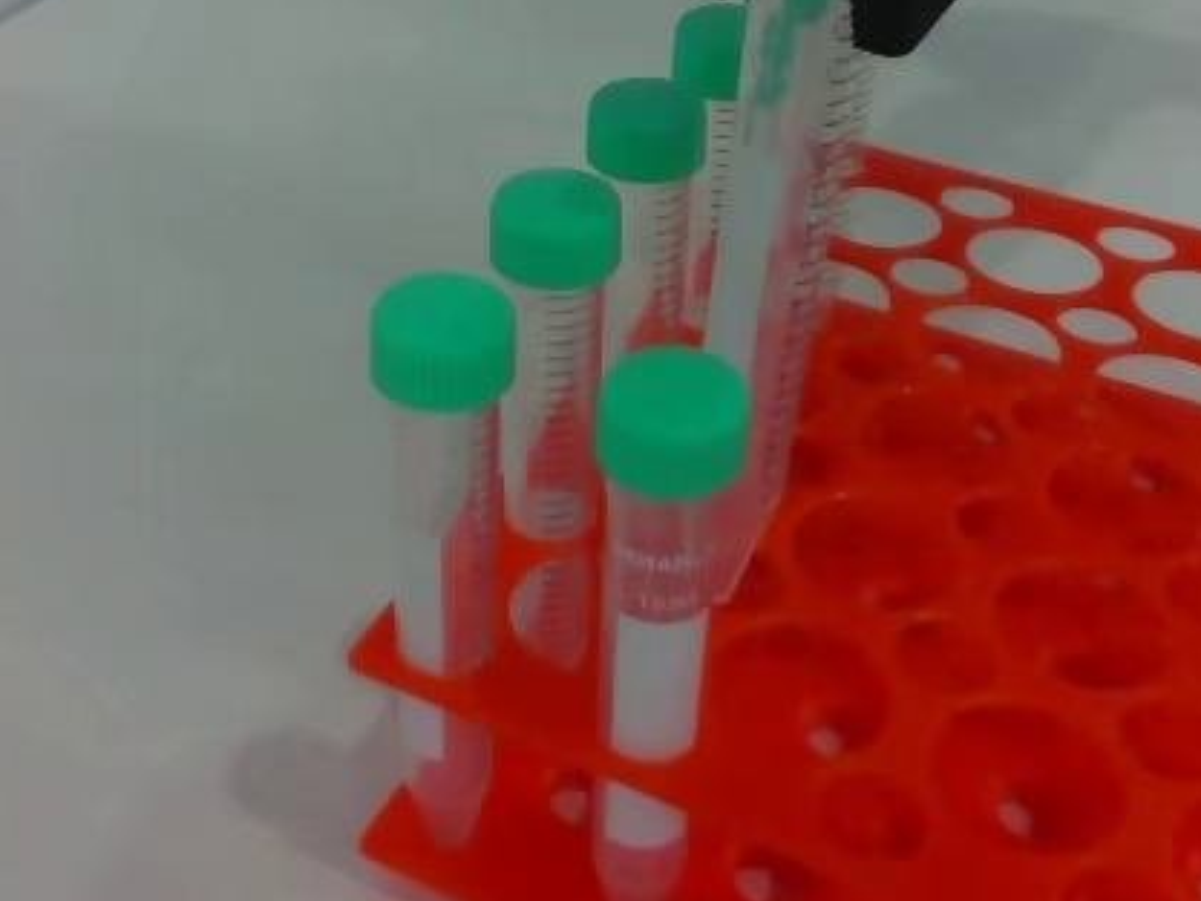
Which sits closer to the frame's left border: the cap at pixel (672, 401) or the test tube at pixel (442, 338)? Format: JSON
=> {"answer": "the test tube"}
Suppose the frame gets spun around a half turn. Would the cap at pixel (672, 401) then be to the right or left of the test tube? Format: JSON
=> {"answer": "left"}
